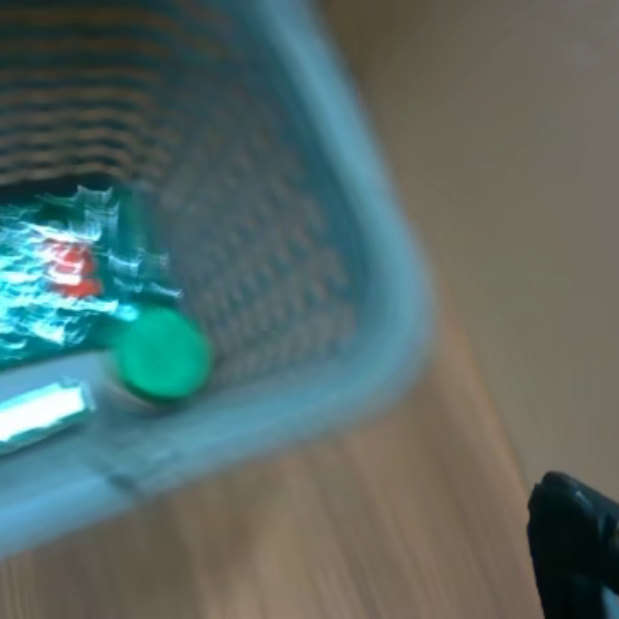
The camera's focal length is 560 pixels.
The physical width of the green round cap comes out to 2.6 in.
